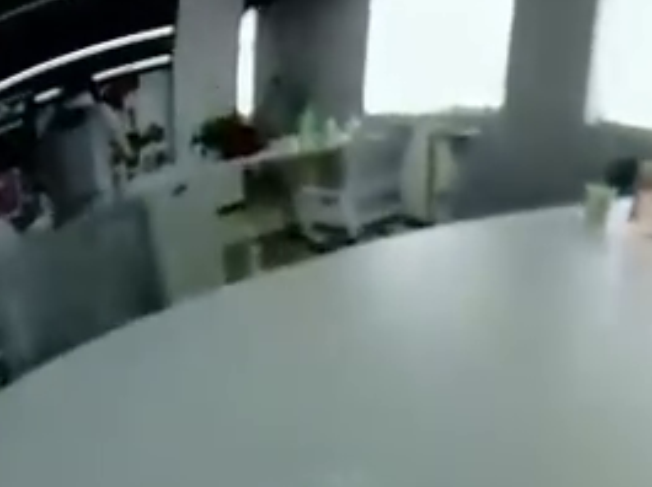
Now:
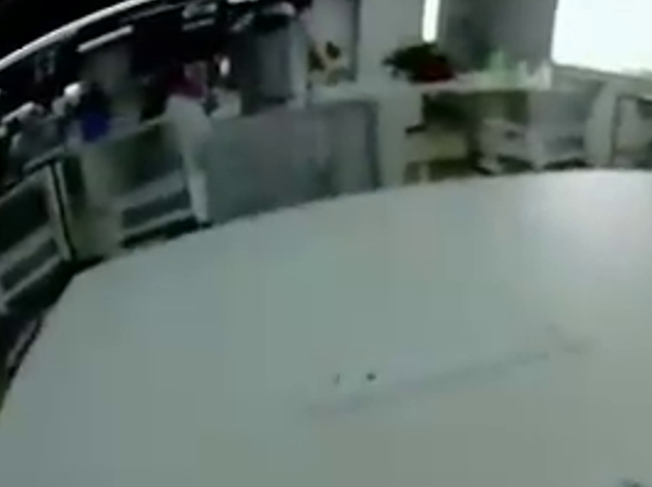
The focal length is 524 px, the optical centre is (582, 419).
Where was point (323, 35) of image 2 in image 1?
[145, 116]
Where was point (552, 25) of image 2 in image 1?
[363, 73]
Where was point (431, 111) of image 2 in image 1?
[252, 182]
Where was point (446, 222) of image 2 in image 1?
[205, 353]
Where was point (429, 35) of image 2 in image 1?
[244, 102]
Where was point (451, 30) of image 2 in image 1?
[267, 92]
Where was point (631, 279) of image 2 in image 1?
[415, 397]
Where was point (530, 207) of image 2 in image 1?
[302, 309]
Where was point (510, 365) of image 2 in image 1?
out of view
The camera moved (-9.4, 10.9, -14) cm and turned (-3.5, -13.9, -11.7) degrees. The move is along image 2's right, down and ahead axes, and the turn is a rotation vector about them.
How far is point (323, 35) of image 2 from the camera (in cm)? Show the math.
Match in image 1: (145, 116)
Lens distortion: too large to triangulate
Depth by eye ~ 375.4 cm
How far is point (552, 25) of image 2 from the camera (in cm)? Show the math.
Match in image 1: (363, 73)
Lens distortion: too large to triangulate
Depth by eye ~ 346.4 cm
